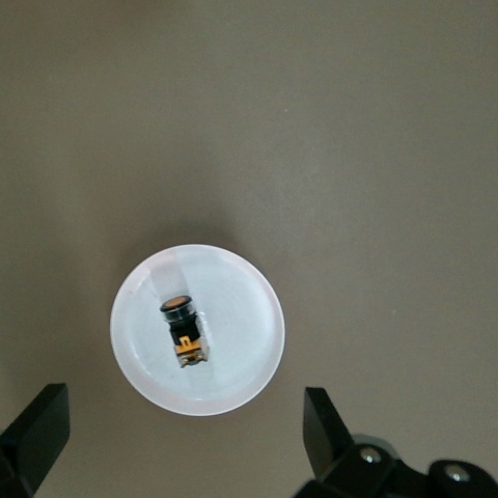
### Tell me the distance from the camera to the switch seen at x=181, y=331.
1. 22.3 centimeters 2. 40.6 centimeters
2

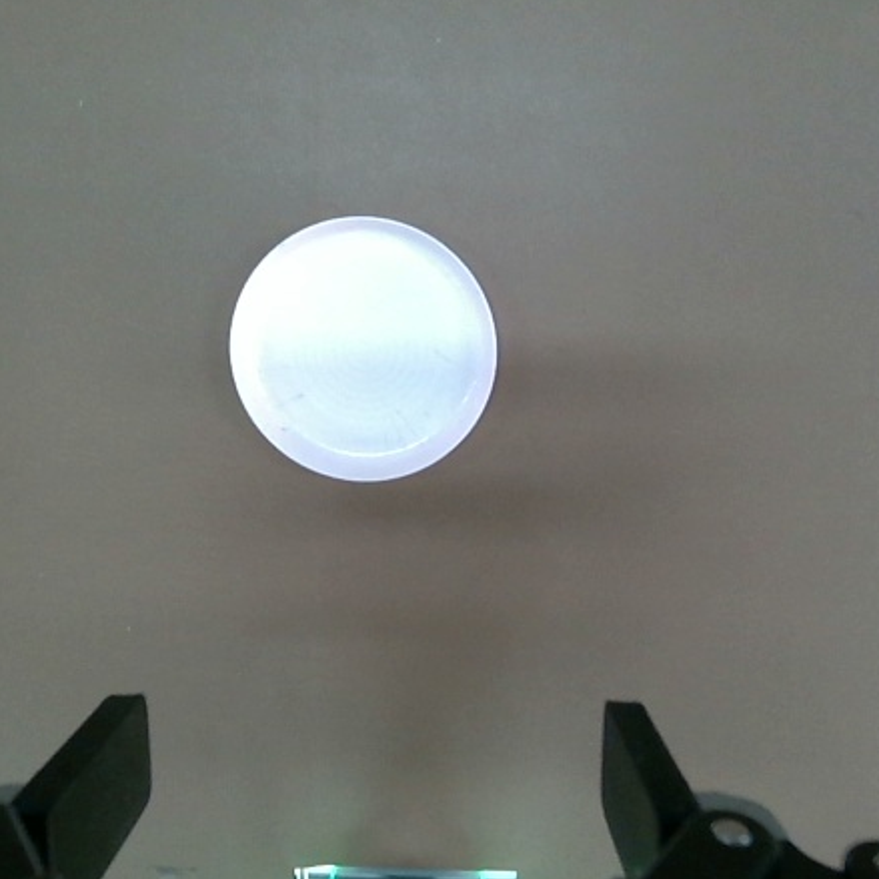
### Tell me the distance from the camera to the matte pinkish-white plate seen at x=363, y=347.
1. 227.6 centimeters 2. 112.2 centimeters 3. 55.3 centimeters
3

